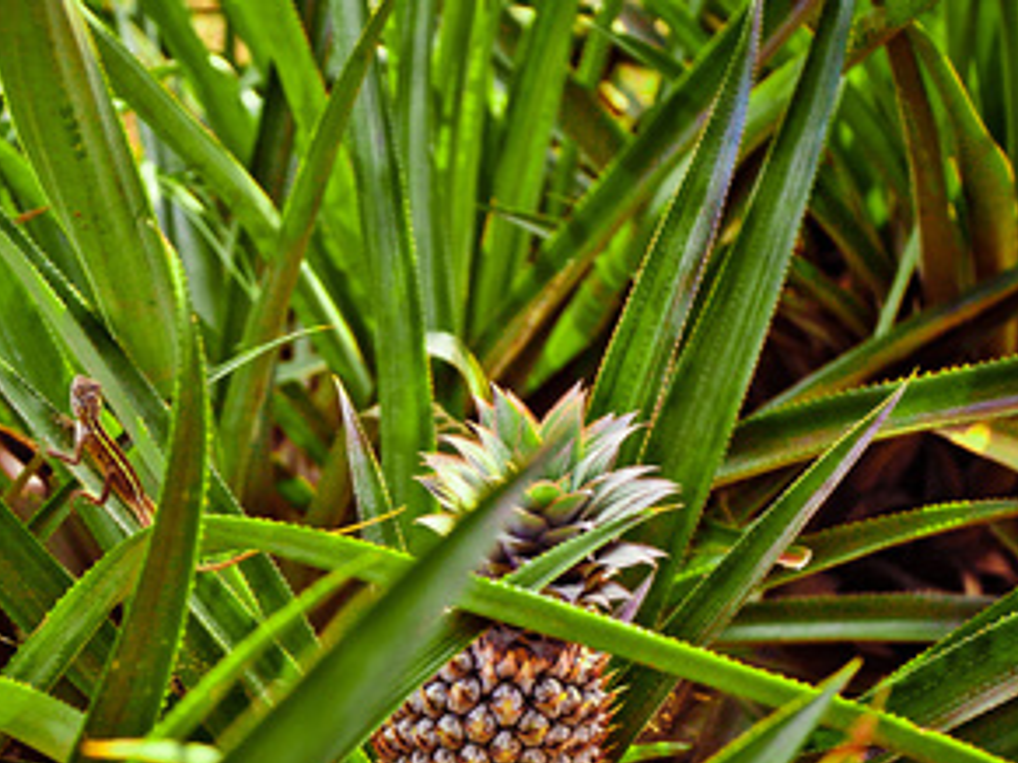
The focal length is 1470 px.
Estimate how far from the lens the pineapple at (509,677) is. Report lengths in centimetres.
Around 69.9 cm

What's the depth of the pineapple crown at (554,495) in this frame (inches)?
Around 28.1 in

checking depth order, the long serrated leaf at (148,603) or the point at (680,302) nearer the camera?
The long serrated leaf at (148,603)

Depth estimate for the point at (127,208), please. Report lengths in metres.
Around 0.785 m

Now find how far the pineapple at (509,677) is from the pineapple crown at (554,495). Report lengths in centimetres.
Around 9.1 cm

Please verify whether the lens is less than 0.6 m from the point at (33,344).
No

